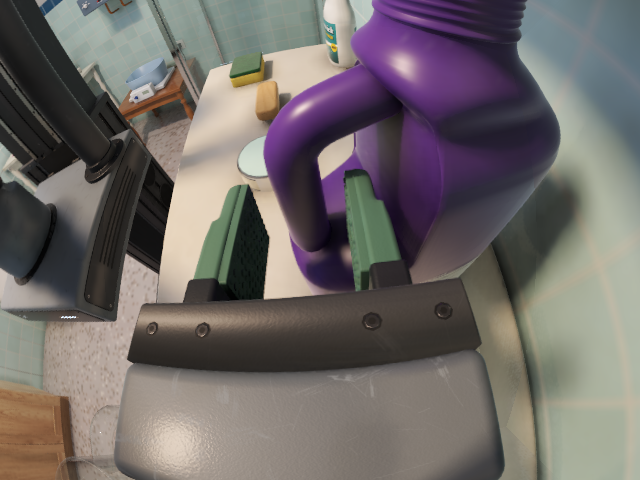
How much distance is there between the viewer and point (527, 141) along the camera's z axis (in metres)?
0.082

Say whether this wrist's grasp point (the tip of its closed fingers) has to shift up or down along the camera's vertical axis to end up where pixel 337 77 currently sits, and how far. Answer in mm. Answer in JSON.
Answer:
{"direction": "up", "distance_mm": 42}

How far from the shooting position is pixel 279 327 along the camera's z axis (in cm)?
6.4

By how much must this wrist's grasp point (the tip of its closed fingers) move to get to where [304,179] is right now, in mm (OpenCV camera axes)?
(2, -9, -19)

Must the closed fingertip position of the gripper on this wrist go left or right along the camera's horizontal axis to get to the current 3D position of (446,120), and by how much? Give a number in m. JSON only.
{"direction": "right", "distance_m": 0.046}

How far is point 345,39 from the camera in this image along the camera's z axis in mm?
410

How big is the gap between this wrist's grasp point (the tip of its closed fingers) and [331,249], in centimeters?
4.3

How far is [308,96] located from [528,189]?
0.108 m

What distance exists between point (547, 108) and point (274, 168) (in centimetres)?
12.4

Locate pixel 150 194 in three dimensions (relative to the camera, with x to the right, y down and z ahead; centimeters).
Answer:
(-38.0, -10.2, 53.4)

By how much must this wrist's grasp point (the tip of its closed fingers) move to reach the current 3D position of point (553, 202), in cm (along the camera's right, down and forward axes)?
(20.1, -1.6, 3.9)

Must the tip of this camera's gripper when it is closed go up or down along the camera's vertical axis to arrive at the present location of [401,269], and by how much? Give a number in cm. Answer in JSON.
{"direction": "down", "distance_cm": 2.4}

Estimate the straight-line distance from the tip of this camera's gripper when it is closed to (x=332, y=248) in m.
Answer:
0.043

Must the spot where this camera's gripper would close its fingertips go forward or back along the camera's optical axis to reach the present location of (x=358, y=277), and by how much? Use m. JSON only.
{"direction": "back", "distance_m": 0.044}

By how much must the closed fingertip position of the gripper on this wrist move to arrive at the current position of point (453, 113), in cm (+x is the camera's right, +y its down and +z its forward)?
(4.7, -2.2, -6.2)

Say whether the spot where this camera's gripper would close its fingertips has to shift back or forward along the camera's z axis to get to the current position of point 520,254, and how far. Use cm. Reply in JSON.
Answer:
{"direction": "forward", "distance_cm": 9.8}

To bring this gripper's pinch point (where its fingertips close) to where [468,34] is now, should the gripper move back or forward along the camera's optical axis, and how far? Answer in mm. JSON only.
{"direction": "back", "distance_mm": 77}

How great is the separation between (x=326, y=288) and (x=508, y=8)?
0.161 meters

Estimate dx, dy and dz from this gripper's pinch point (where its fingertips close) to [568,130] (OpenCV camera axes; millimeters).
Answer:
(192, -65, 3)

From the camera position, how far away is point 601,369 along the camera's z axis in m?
0.112
